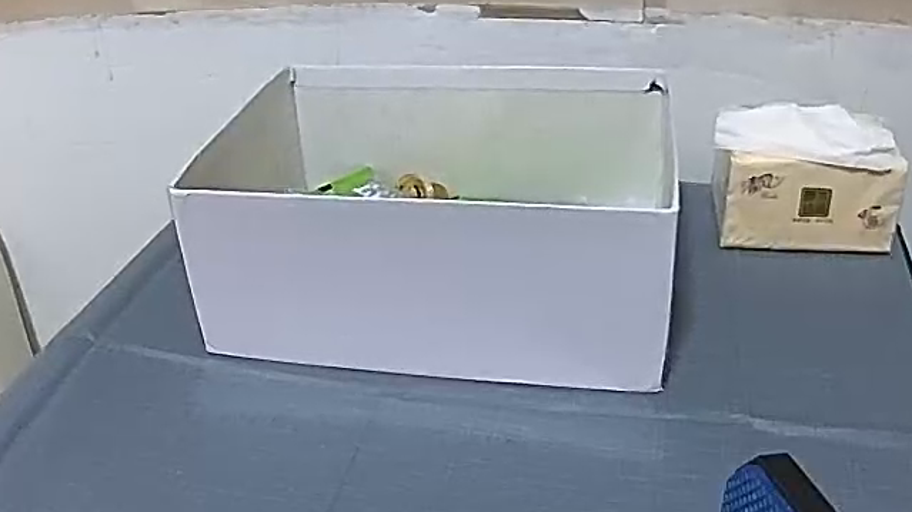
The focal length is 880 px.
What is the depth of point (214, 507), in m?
0.44
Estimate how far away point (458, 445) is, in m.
0.46
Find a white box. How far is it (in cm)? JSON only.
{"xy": [535, 280], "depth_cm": 45.8}
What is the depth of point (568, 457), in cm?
44.2
